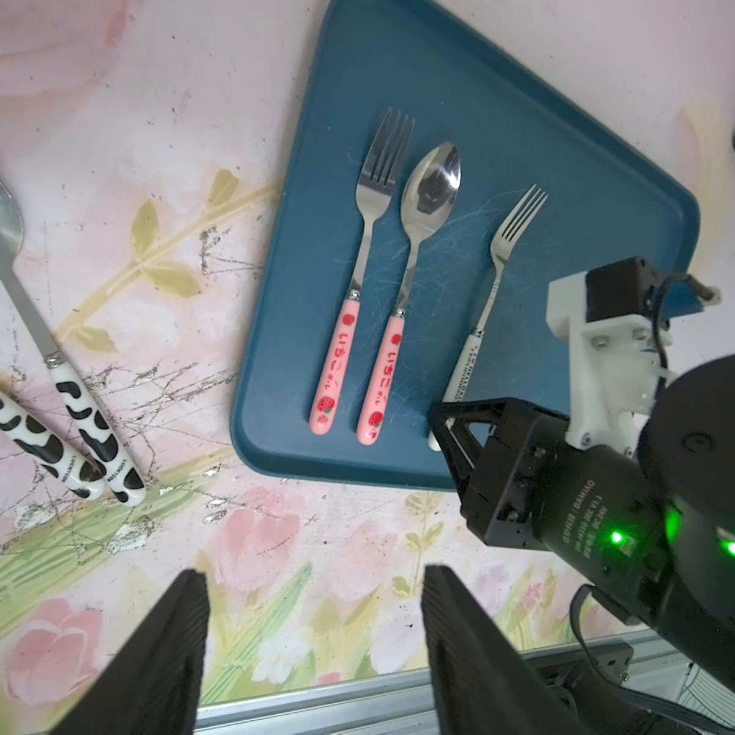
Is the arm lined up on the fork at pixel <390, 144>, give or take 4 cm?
No
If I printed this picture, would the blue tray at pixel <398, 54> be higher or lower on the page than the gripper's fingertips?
Higher
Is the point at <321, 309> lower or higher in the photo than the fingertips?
Higher
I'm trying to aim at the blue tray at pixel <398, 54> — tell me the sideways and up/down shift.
Right: 4.7 cm; up: 12.7 cm
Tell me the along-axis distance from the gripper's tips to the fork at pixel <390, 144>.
20.2 cm
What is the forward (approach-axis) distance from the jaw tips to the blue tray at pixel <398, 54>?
22.2 cm
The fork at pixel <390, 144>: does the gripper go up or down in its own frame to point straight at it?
Up
